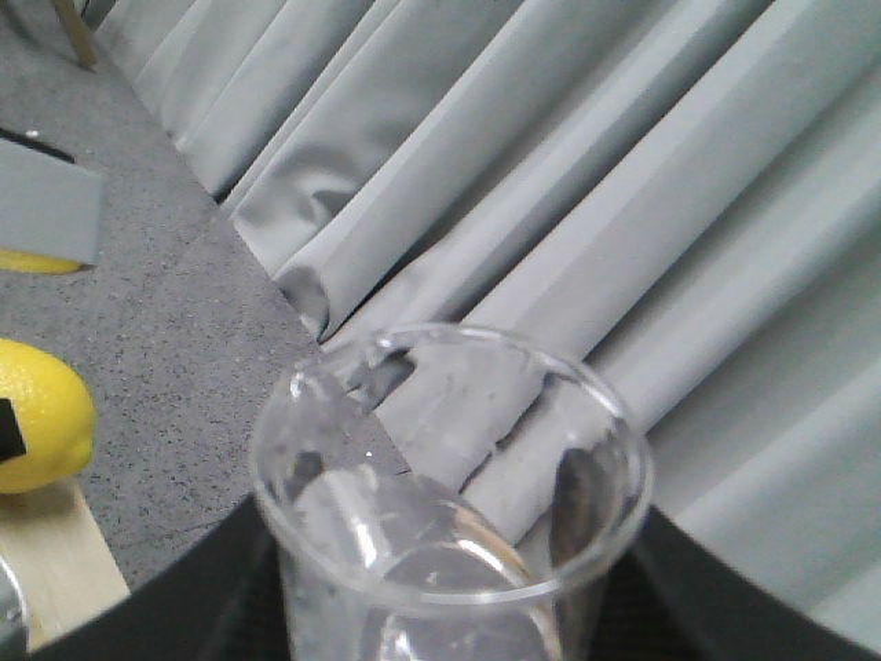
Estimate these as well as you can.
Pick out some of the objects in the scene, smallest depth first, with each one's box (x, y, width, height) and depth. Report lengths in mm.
- yellow lemon: [0, 248, 81, 26]; 134 mm
- yellow lemon: [0, 339, 96, 154]; 290 mm
- wooden cutting board: [0, 479, 129, 171]; 311 mm

